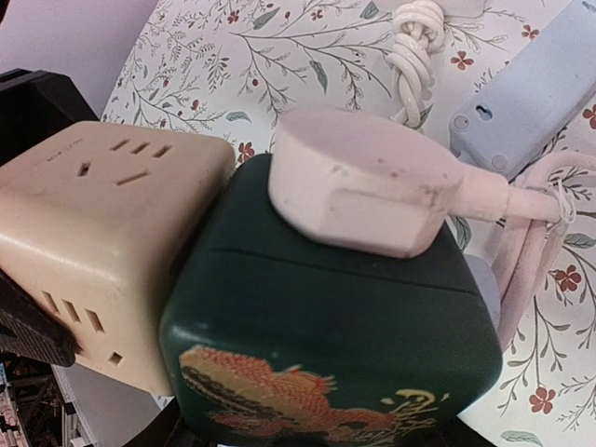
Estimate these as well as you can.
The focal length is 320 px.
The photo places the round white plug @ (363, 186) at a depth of 46 millimeters.
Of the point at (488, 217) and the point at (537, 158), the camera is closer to the point at (488, 217).
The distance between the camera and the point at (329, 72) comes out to 219 millimeters.
